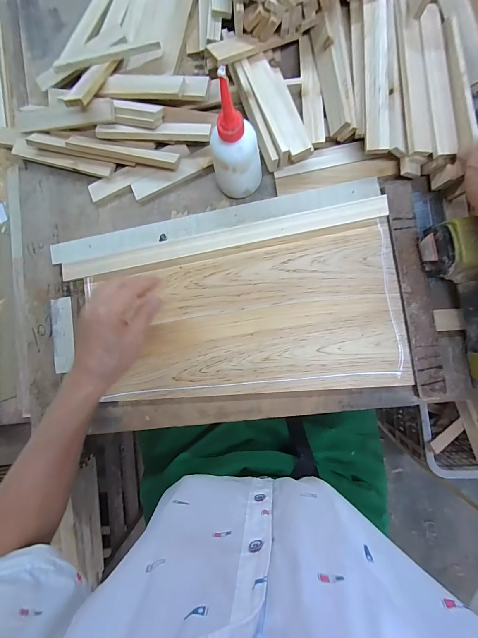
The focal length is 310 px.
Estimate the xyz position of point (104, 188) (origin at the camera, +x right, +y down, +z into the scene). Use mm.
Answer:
(-197, -192, 455)

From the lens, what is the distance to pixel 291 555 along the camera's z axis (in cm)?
23.7

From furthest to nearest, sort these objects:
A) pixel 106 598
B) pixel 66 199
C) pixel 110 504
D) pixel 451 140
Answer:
pixel 110 504 > pixel 66 199 > pixel 451 140 > pixel 106 598

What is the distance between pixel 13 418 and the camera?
19.12 inches

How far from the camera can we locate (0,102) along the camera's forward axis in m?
0.491

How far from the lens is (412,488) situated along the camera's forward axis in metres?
1.034

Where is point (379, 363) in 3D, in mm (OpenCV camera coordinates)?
(183, 58, 404)

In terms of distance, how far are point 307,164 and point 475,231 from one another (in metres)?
0.222

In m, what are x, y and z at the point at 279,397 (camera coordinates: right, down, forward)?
(0.055, 0.107, 0.424)

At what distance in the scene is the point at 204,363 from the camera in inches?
16.67

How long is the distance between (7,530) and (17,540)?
16 millimetres

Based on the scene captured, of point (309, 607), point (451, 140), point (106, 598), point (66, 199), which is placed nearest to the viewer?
point (309, 607)

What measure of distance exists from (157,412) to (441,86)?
1.834 ft

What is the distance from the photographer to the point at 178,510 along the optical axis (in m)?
0.314

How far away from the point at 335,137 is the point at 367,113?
0.146 ft

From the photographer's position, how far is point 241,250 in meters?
0.424

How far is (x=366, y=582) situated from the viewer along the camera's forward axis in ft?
0.699

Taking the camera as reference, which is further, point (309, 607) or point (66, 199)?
point (66, 199)

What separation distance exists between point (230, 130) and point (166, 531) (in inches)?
15.76

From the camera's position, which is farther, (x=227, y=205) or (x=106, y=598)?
(x=227, y=205)

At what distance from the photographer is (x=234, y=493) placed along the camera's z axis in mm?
339

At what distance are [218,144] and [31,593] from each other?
0.473m

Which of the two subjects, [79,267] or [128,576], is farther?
[79,267]
